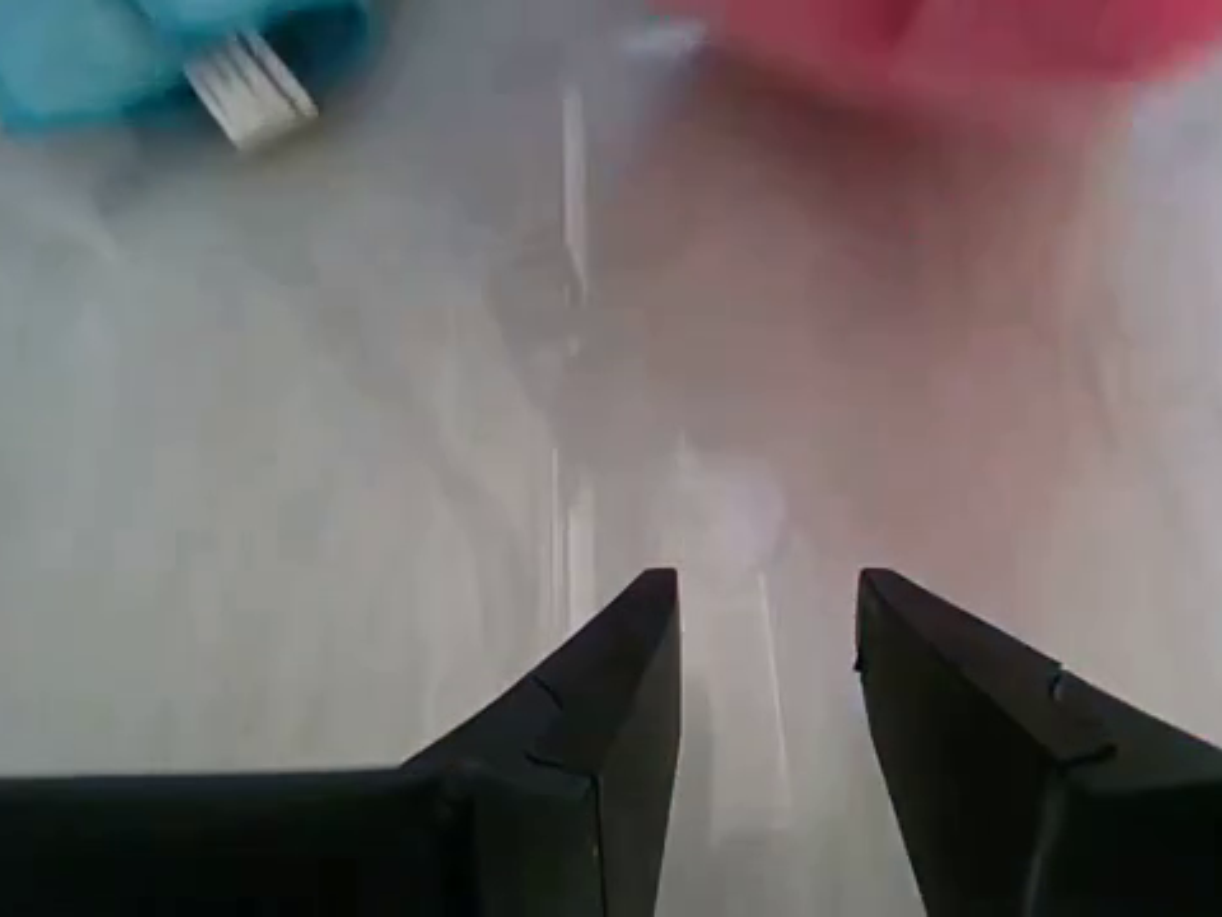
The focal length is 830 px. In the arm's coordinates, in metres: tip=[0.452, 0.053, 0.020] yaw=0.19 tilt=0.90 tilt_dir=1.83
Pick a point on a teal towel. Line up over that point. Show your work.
Teal towel: pixel (77, 62)
Spot straight below the gripper: (778, 654)
Gap right in the image ≈ -0.149 m
Gap up in the image ≈ 0.127 m
Image right, in the arm's axes = (cos(yaw), sin(yaw)) = (cos(0.19), sin(0.19)) = (0.982, 0.189)
Image up, in the arm's axes = (-sin(yaw), cos(yaw)) = (-0.189, 0.982)
Move = gap right × image right + gap up × image up = -0.149 × (0.982, 0.189) + 0.127 × (-0.189, 0.982) = (-0.170, 0.097) m
Goal = tip + move = (0.452, 0.053) + (-0.170, 0.097) = (0.282, 0.150) m
Length of the move = √((-0.170)² + 0.097²) = 0.196 m
Already lined up (within 0.02 m)? 0.196 ≥ 0.02, so no
